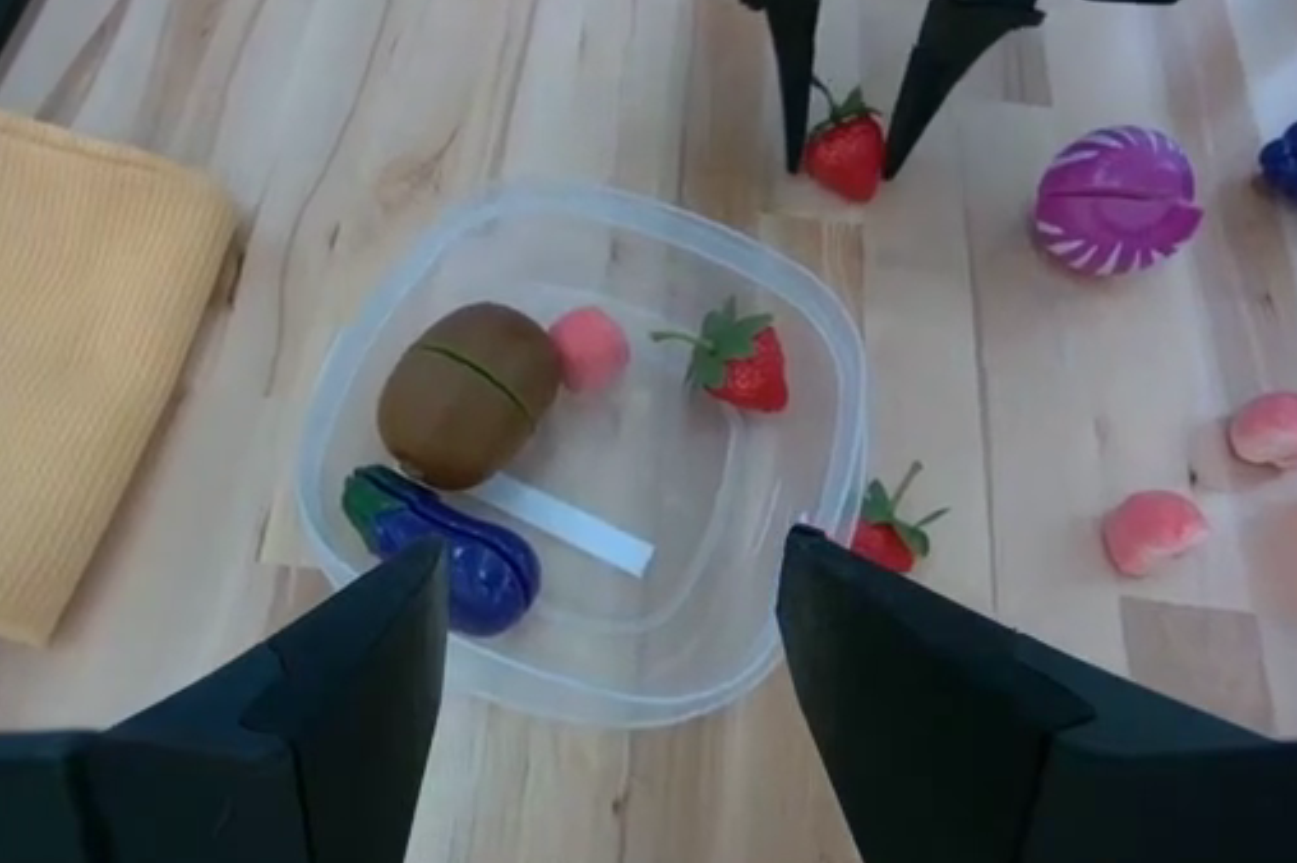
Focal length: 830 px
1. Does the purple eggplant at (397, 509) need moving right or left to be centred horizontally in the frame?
Right
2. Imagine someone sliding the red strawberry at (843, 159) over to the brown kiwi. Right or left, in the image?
Left
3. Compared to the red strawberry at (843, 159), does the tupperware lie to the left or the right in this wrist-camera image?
Left
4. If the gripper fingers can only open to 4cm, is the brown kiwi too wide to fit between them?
Yes
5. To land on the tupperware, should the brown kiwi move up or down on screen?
Down
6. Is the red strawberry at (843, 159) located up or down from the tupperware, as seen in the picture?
Up
